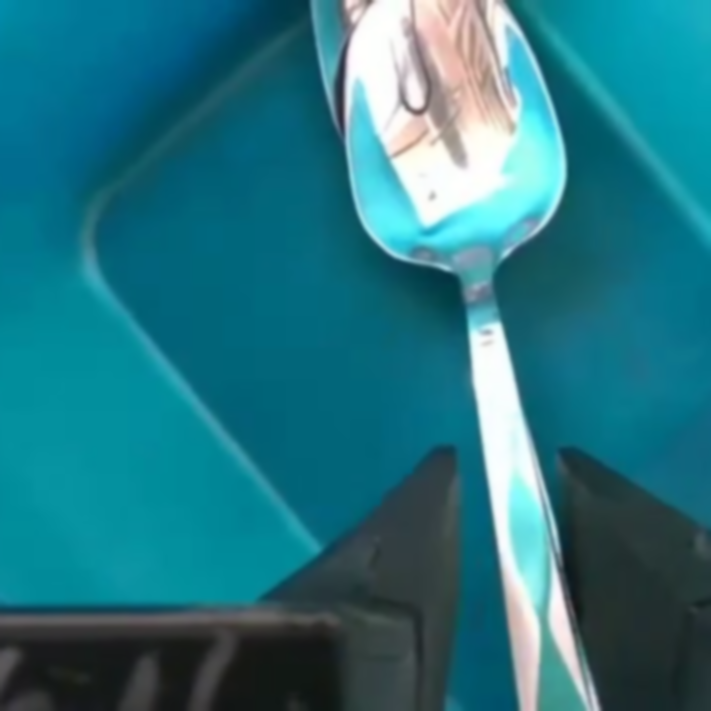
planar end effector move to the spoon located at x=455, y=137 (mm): left by 9, up by 54
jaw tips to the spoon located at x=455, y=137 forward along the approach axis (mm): 17
